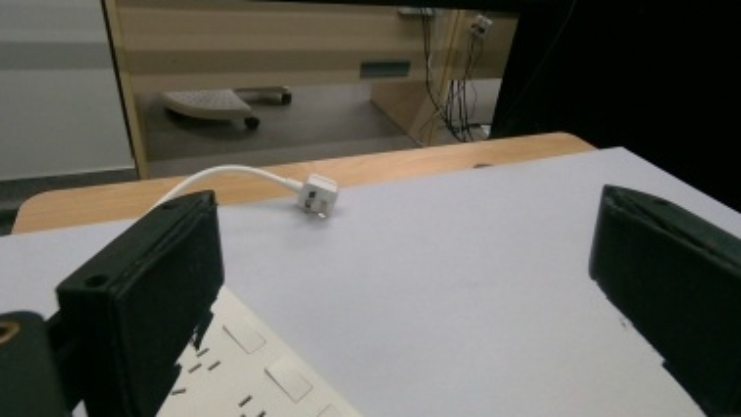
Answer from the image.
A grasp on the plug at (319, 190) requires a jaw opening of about 3.4 cm.
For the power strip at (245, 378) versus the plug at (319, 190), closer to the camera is the power strip.
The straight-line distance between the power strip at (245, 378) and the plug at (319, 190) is 19.7 cm.
